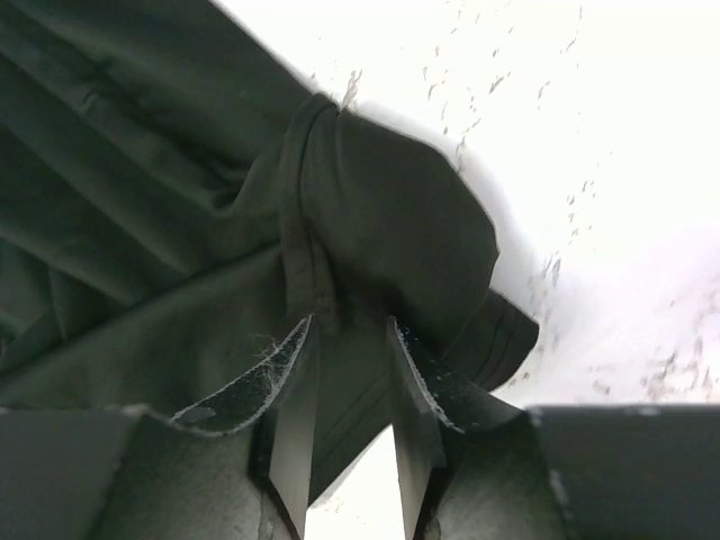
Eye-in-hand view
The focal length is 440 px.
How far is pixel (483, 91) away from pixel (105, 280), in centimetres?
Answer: 18.3 cm
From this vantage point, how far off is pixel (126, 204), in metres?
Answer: 0.196 m
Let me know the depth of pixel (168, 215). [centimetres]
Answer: 19.4 cm
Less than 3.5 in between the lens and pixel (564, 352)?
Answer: no
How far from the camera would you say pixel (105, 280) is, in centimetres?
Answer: 20.4 cm
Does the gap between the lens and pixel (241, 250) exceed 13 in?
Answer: no
